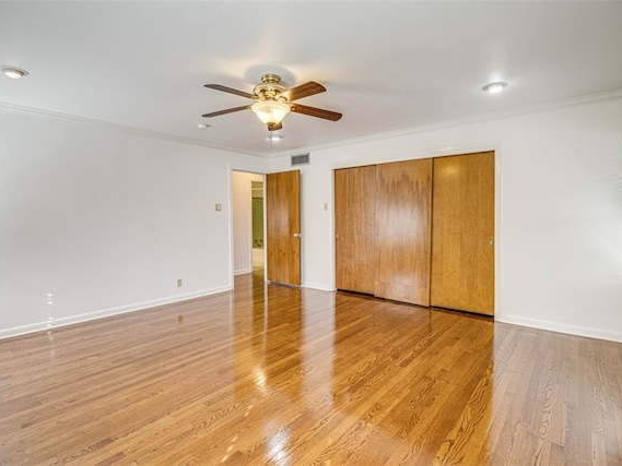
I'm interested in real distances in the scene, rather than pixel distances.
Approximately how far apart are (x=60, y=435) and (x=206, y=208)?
3.73m

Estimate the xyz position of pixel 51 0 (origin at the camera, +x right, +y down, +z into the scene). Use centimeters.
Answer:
(-141, -127, 177)

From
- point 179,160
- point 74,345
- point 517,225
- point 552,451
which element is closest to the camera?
point 552,451

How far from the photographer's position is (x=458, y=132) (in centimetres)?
428

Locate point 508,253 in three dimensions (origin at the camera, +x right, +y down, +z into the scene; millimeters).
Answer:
(2321, 244, 3962)

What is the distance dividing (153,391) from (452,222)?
12.6 ft

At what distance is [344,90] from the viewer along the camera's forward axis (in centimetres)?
314

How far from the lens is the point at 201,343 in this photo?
11.0 feet

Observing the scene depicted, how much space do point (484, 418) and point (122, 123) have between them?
188 inches

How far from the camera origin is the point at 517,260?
392 cm

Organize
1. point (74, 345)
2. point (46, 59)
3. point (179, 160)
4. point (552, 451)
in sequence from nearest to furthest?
point (552, 451) < point (46, 59) < point (74, 345) < point (179, 160)

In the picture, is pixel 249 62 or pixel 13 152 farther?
pixel 13 152

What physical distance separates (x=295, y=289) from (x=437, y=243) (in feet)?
8.16

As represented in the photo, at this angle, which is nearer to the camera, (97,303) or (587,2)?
(587,2)

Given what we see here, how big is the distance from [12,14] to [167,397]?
260cm

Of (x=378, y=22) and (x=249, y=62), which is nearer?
(x=378, y=22)

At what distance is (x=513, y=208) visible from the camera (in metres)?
3.92

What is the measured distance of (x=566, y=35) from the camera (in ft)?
7.37

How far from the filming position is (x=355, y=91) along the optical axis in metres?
3.17

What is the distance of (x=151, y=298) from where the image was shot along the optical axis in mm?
4659

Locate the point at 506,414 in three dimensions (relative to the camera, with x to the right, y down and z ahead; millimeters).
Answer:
(1254, 1165, 2165)

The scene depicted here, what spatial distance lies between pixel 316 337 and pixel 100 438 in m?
2.04

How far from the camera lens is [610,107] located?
3365 mm
